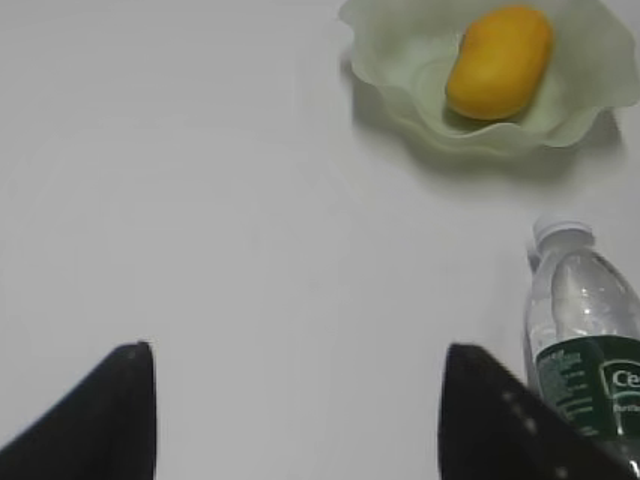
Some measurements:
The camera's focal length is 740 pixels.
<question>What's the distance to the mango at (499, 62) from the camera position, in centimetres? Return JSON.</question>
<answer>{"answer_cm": 51.4}</answer>
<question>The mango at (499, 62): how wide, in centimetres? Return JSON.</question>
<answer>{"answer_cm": 6.1}</answer>
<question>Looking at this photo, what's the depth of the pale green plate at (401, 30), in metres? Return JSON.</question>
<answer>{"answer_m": 0.590}</answer>
